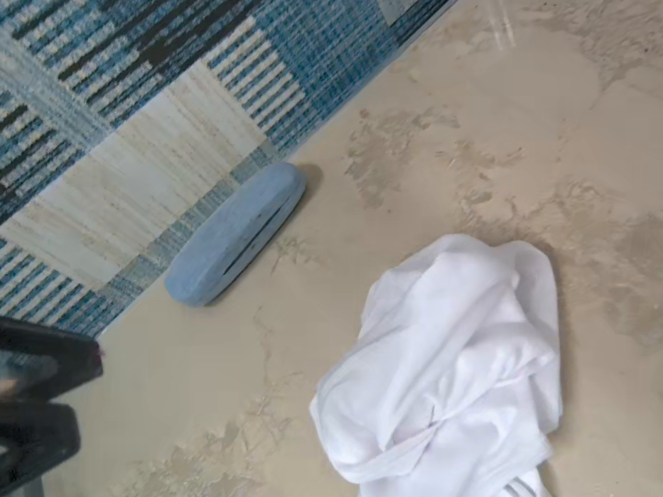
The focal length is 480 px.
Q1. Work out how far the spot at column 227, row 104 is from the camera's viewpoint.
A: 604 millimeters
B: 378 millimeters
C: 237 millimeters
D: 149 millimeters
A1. A

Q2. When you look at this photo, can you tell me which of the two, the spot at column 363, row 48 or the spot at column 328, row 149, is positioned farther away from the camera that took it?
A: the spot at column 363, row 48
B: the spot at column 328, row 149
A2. A

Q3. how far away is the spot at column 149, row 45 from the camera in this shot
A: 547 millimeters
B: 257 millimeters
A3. A

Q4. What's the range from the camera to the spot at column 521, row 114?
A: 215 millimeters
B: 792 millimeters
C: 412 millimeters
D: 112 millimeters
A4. C

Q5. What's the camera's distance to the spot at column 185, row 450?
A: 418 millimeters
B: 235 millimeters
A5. A

